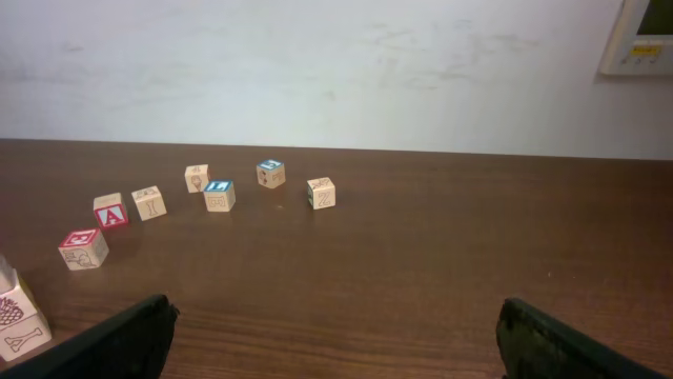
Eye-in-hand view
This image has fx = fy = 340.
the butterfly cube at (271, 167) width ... 3.8 centimeters
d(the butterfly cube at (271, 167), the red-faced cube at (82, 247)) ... 24.0 centimeters
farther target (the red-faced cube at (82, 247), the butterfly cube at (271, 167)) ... the butterfly cube
